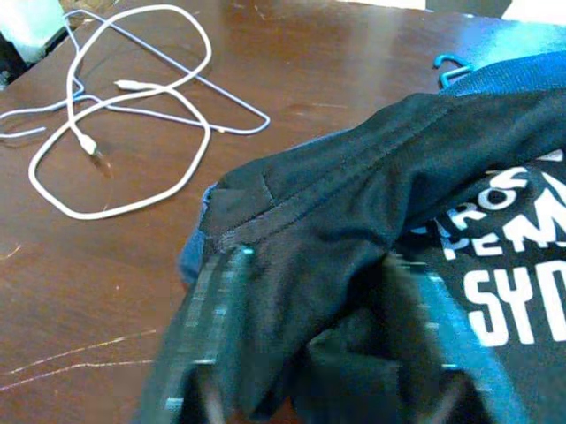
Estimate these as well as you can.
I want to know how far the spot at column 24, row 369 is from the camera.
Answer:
0.163 m
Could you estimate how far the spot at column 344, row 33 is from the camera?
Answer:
0.378 m
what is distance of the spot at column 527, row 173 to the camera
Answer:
0.117 m
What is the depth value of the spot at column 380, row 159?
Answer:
0.113 m
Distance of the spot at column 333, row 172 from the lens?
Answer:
0.114 m
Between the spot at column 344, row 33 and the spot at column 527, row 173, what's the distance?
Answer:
0.315 m
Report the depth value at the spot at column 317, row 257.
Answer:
0.102 m
